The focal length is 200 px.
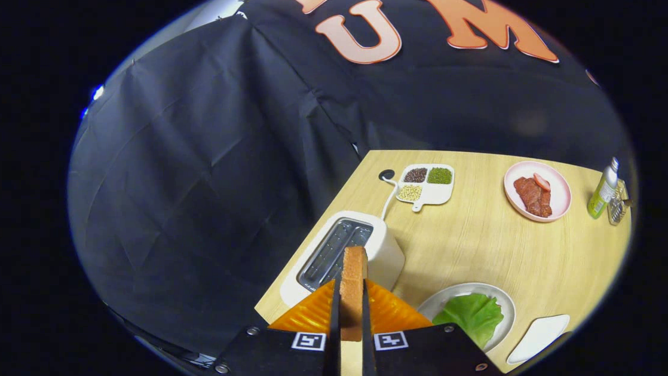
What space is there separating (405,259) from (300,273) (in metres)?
0.23

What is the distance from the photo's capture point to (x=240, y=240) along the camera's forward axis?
772 mm

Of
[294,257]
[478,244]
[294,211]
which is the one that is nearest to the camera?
[478,244]

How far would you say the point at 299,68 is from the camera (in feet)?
2.64

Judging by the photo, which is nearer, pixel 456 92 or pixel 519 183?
pixel 519 183

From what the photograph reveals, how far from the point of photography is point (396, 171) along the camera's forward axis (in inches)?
24.44

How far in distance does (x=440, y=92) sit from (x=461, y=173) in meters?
0.32

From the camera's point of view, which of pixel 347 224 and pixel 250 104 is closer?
pixel 347 224

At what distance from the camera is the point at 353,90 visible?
0.80m

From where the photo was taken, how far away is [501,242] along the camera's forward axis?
274mm

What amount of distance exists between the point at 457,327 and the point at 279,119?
1.03 metres

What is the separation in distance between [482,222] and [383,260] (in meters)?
0.26

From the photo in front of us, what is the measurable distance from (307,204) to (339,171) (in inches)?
10.86

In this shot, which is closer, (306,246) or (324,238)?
(324,238)

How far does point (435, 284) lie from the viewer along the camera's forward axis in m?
0.29

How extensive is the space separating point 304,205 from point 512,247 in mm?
950

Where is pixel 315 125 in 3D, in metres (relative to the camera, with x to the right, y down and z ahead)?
(-0.102, -0.372, 0.966)

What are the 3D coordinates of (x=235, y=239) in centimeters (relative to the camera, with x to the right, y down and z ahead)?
(-43.8, 24.6, 75.5)

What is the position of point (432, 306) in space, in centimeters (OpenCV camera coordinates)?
(16.7, 23.3, 24.7)

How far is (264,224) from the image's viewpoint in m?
0.87

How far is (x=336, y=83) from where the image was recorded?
2.642 ft

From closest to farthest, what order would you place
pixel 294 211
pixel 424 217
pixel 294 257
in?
pixel 424 217
pixel 294 257
pixel 294 211

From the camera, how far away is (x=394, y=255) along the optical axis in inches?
11.82
